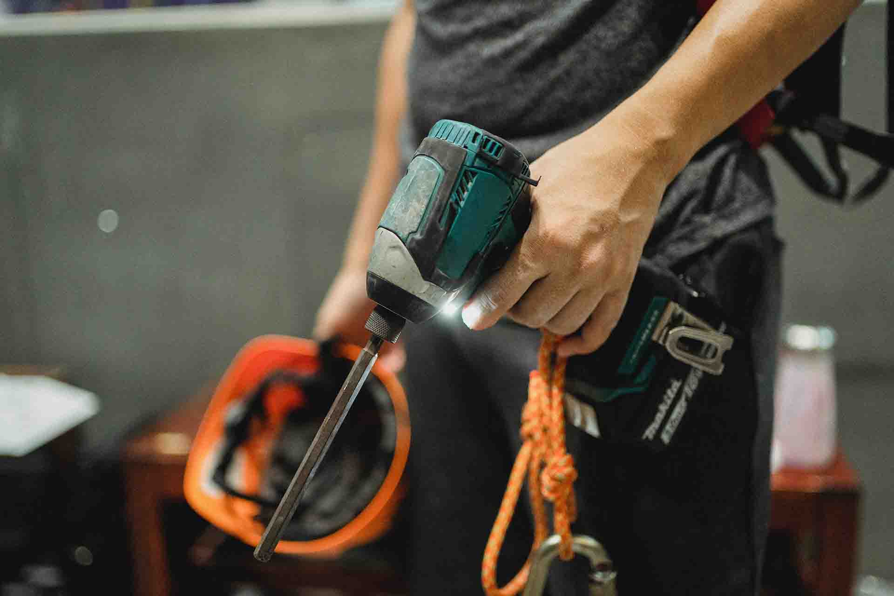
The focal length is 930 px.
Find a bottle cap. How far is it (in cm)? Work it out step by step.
Location: (809, 338)
Endpoints: (782, 337), (834, 339)
Apparent size = √((834 - 782)² + (339 - 337)²) = 52 px
Physical size ≈ 5.6 cm
Depth = focal length · physical size / apparent size = 930 · 5.6 / 52 = 100.2 cm
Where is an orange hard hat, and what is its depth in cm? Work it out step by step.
Location: (281, 437)
Endpoints: (199, 431), (405, 463)
Apparent size = √((405 - 199)² + (463 - 431)²) = 208 px
Physical size ≈ 22.1 cm
Depth = focal length · physical size / apparent size = 930 · 22.1 / 208 = 98.8 cm
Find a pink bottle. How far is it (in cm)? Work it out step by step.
Location: (805, 398)
Endpoints: (802, 466), (809, 327)
Apparent size = √((809 - 802)² + (466 - 327)²) = 139 px
Physical size ≈ 15.0 cm
Depth = focal length · physical size / apparent size = 930 · 15.0 / 139 = 100.4 cm
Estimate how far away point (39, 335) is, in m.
1.36
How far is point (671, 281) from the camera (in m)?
0.61
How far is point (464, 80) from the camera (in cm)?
67.3
